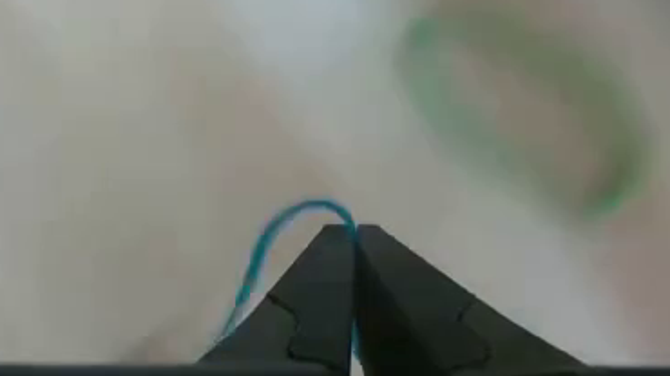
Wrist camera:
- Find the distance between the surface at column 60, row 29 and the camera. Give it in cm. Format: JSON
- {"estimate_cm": 13.5}
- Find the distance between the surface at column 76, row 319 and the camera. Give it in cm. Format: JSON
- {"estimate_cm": 14.4}
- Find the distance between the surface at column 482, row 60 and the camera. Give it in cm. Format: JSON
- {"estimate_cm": 15.2}
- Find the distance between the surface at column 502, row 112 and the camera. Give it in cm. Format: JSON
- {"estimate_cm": 15.4}
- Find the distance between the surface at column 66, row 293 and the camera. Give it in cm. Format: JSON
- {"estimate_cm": 14.3}
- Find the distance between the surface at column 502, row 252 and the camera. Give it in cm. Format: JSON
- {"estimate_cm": 15.9}
